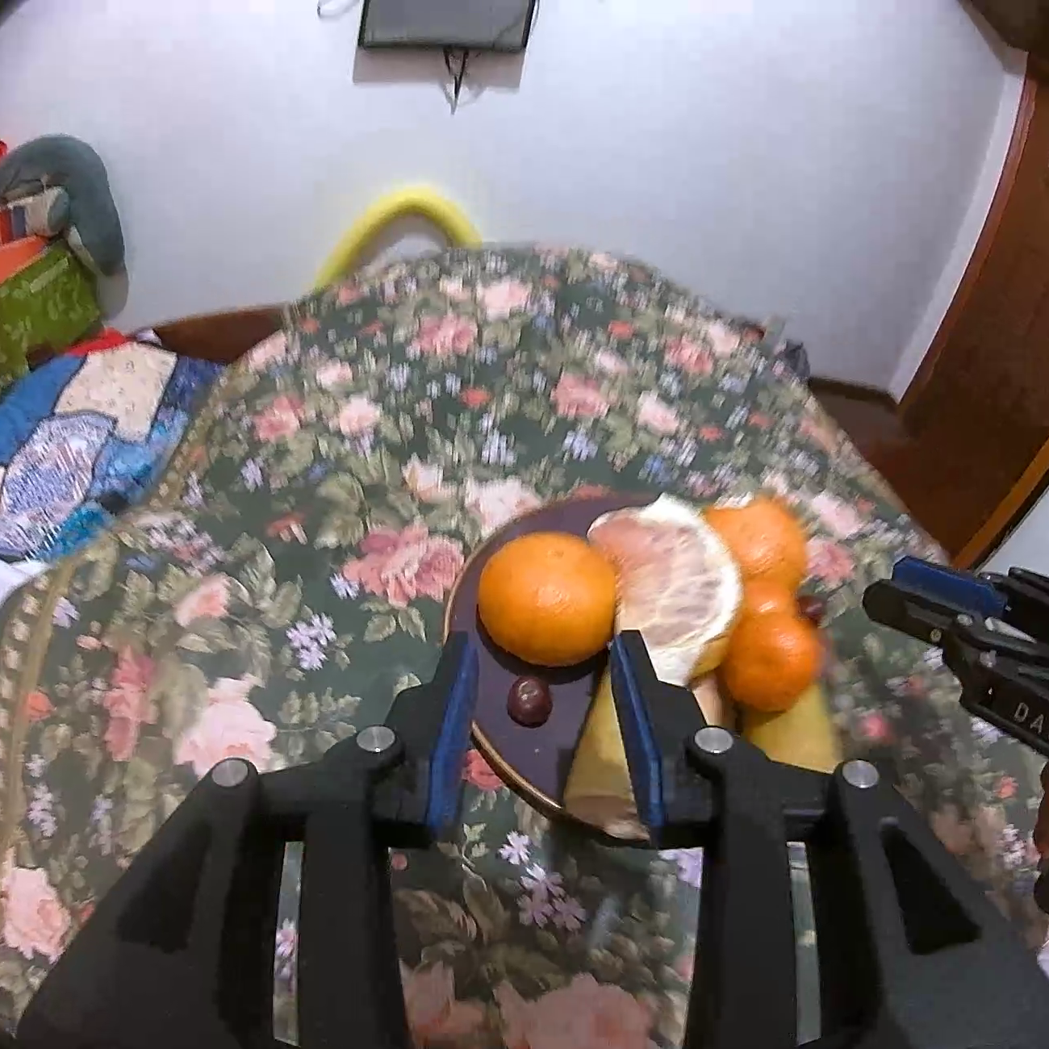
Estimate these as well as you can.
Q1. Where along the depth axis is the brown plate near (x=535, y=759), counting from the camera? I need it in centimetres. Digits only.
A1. 17

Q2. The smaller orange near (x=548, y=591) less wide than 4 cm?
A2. no

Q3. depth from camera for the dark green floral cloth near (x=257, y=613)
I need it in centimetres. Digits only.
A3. 19

